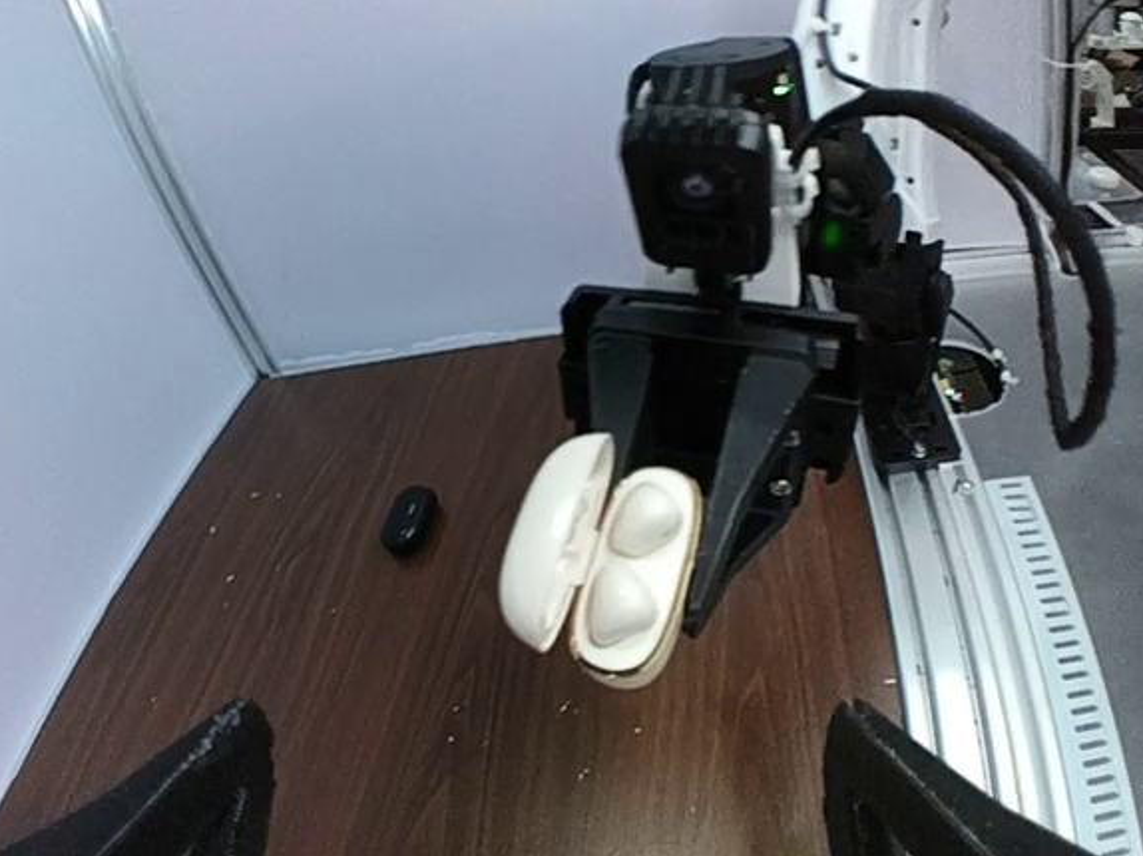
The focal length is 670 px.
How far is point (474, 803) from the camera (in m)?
0.35
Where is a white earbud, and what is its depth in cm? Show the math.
Position in the image: (646, 524)
Opposite edges: (624, 554), (666, 491)
Size in the image = sqrt((666 - 624)^2 + (554 - 491)^2) = 76 px
Actual size ≈ 1.8 cm
Depth = focal length * actual size / size in the image = 670 * 1.8 / 76 = 15.9 cm
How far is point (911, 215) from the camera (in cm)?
39.1
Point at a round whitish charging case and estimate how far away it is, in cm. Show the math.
Position in the image: (618, 554)
Opposite edges: (518, 516), (683, 596)
Size in the image = sqrt((683 - 518)^2 + (596 - 516)^2) = 183 px
Actual size ≈ 4.2 cm
Depth = focal length * actual size / size in the image = 670 * 4.2 / 183 = 15.4 cm
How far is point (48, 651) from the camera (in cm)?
51.0
